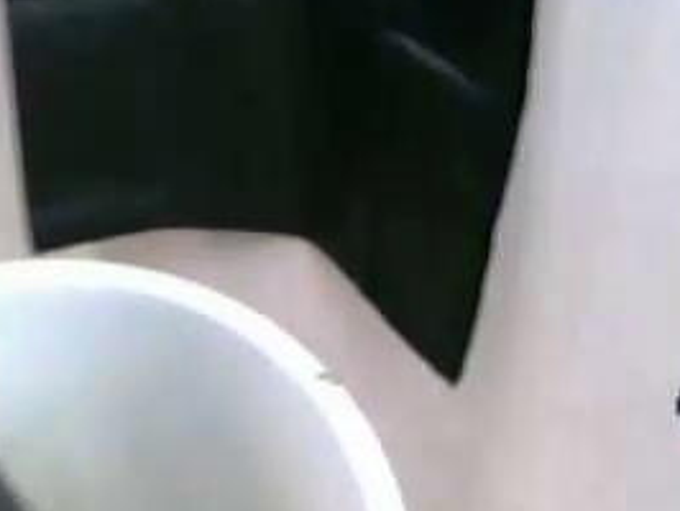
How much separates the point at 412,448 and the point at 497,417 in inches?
2.25

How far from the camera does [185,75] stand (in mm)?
448

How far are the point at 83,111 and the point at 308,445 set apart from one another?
21.2 cm

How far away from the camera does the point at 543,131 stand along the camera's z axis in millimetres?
460

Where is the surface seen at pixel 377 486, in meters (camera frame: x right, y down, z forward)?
(0.013, 0.063, 0.300)

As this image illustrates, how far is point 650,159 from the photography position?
1.475 feet

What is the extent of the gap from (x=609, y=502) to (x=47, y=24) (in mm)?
390

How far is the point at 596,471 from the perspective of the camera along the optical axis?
1.700 feet

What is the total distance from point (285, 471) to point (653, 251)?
0.234 m

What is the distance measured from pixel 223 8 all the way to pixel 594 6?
0.183 m

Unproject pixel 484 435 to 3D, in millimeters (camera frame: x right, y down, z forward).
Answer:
(89, 86, 532)

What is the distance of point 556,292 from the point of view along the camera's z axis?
19.16 inches

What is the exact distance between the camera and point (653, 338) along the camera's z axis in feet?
1.574

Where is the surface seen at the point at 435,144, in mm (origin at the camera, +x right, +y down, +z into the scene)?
(44, -38, 408)

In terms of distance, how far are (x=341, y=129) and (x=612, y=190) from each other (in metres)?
0.146

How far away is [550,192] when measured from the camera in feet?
1.542

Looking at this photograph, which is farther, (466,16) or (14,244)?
(14,244)

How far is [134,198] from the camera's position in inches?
18.99

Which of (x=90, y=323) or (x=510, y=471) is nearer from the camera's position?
(x=90, y=323)

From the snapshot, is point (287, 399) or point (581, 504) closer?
point (287, 399)

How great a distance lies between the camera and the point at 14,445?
0.364 metres
